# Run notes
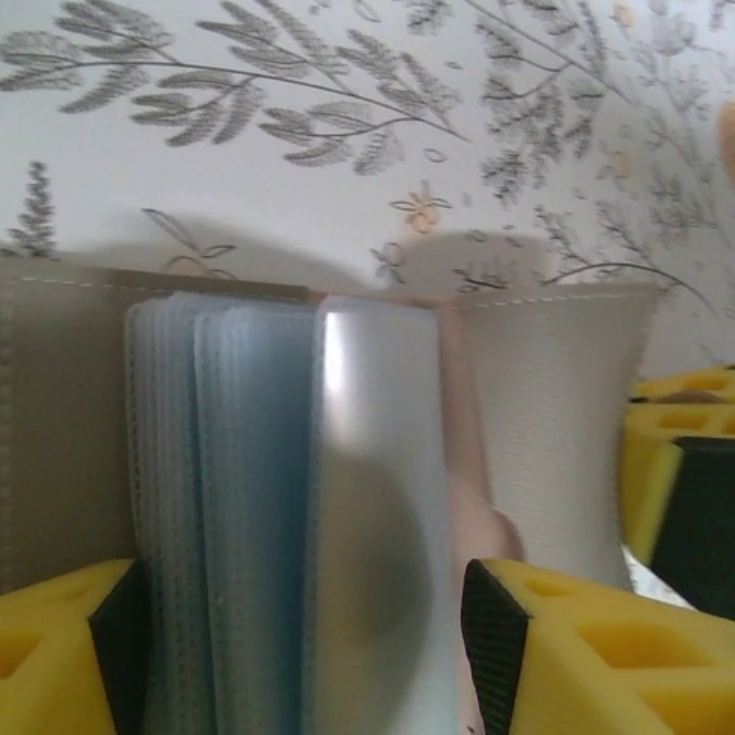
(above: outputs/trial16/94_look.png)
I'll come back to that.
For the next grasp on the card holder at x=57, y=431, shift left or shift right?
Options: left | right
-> left
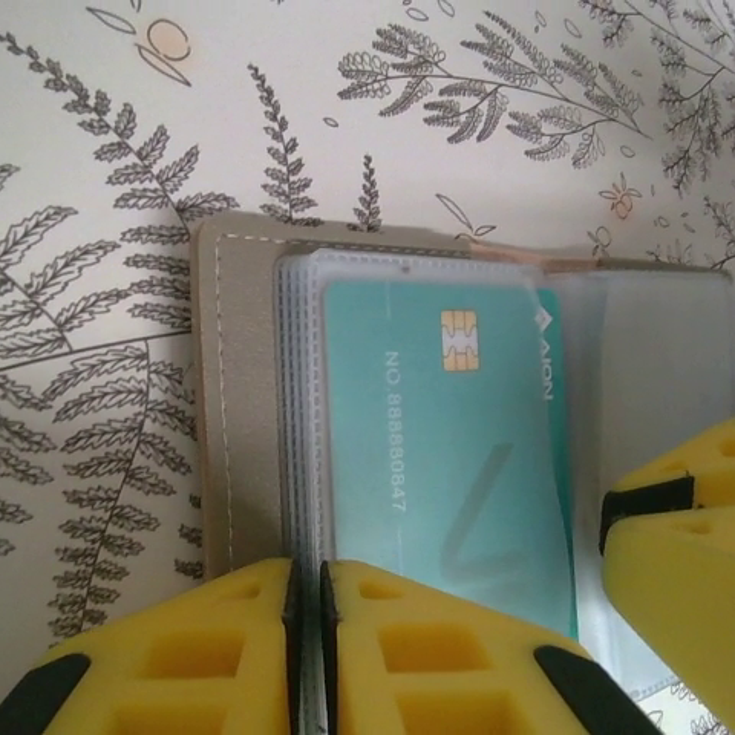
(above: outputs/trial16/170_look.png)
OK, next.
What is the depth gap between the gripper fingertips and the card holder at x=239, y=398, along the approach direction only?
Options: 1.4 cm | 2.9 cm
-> 1.4 cm
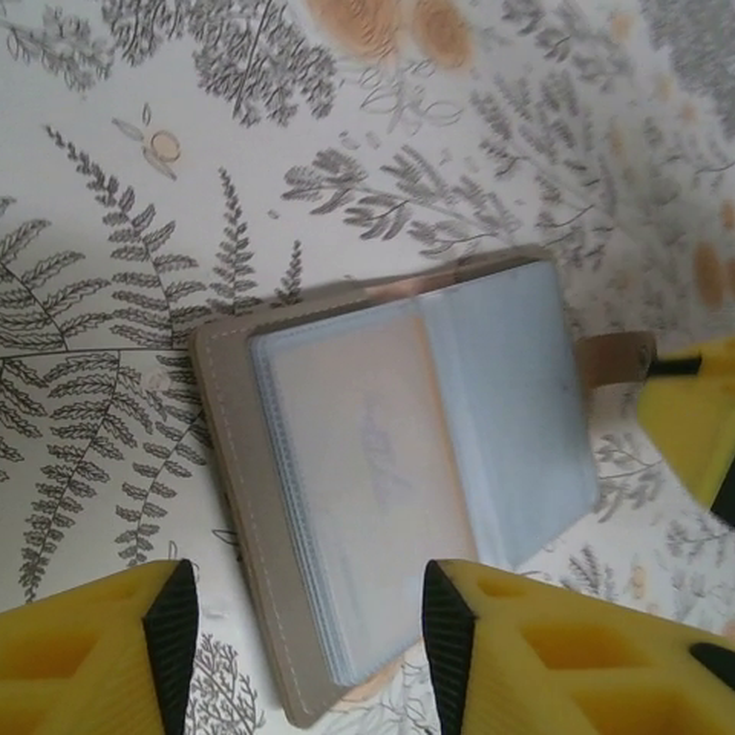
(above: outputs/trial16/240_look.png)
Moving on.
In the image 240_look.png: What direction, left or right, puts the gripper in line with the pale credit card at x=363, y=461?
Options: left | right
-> right
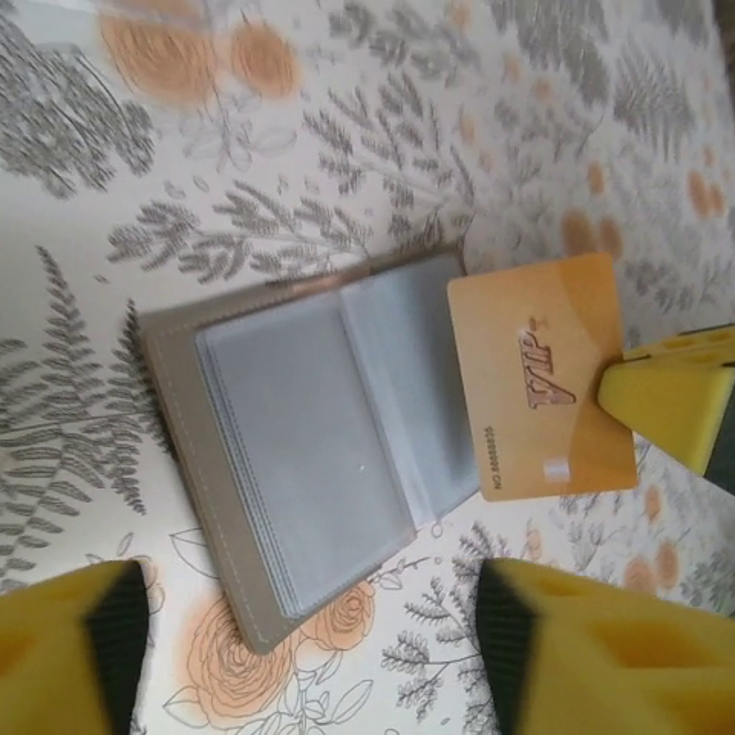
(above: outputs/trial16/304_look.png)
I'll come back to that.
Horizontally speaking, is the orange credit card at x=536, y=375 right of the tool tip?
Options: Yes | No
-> Yes
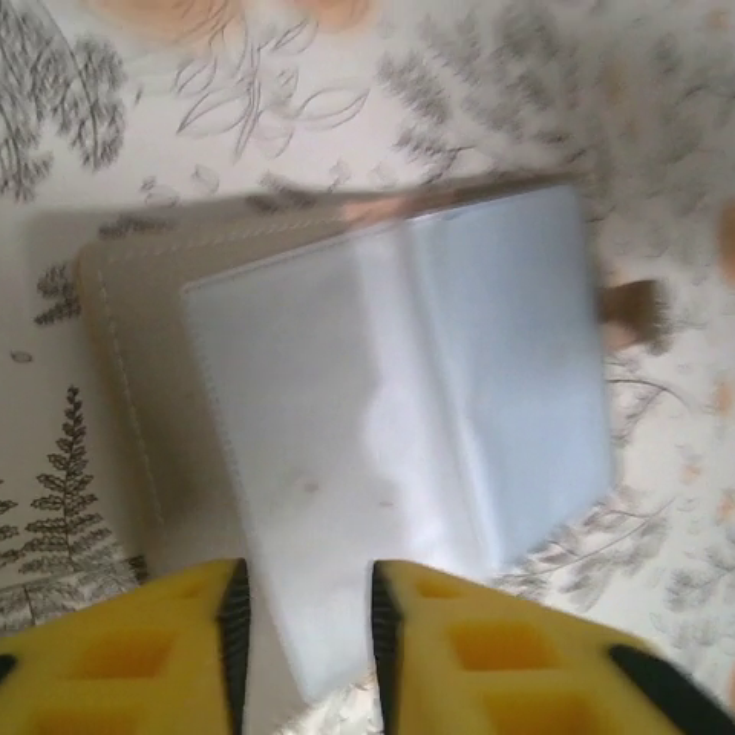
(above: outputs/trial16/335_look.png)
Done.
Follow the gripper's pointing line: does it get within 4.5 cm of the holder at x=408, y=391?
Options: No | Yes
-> Yes
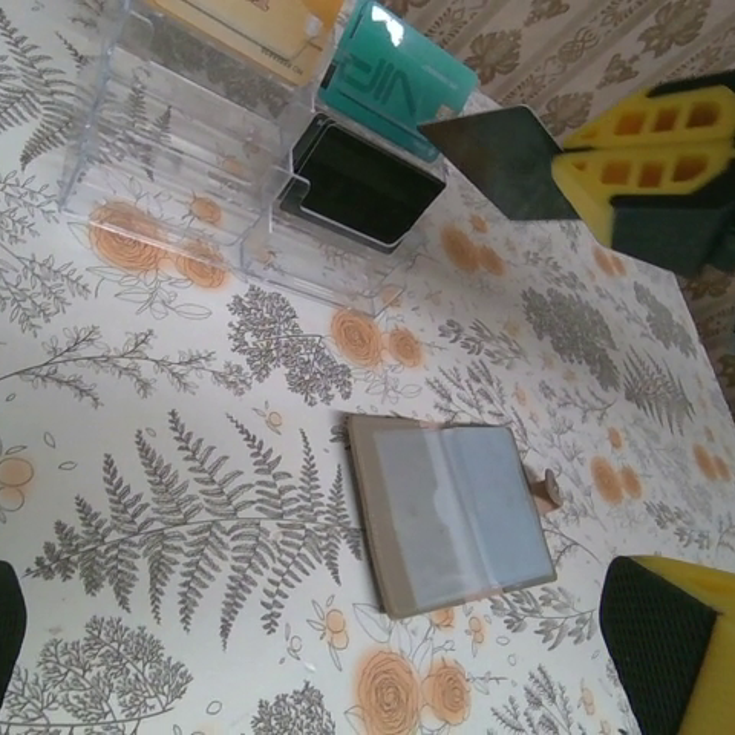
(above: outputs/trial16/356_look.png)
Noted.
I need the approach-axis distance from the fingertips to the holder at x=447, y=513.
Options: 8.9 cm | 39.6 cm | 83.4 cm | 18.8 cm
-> 18.8 cm
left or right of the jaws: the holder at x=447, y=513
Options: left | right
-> right
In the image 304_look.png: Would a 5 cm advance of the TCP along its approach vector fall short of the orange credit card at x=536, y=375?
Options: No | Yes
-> Yes
